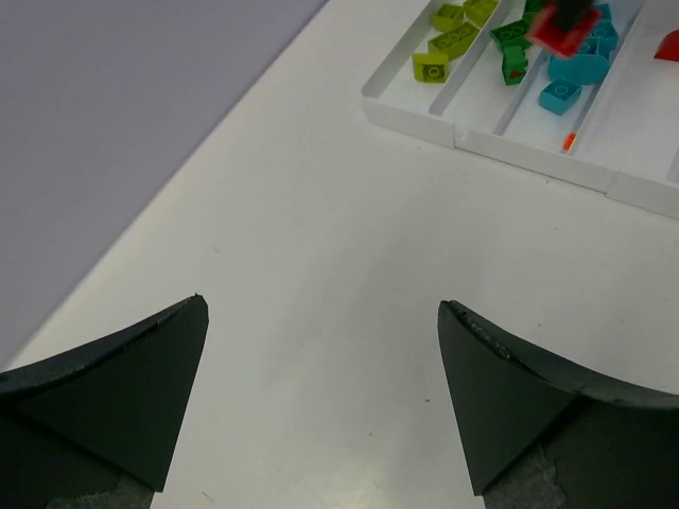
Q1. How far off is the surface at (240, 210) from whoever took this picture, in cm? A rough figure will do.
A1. 53

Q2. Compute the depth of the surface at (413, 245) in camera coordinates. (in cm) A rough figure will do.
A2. 45

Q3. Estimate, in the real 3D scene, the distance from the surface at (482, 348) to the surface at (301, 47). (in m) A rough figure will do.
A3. 0.66

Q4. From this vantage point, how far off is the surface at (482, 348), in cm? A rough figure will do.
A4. 11

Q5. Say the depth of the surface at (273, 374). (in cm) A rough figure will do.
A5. 42

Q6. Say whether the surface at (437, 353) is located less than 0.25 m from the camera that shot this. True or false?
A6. false

